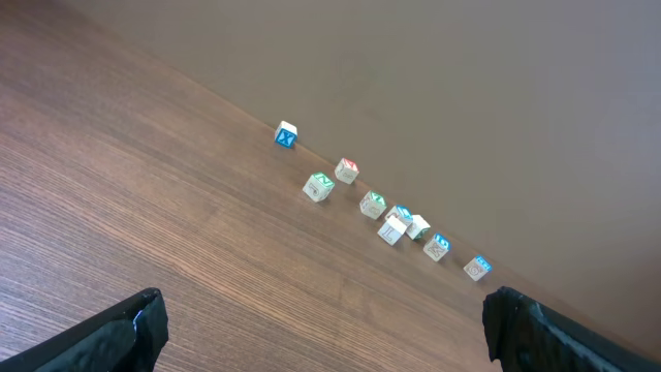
Measured left/right from the fingertips, the small wooden cube seen at (317, 187) sits 2.2 cm left.
The forward offset of the small wooden cube seen at (317, 187) from the gripper's fingertips along the tool axis is 36.5 cm.
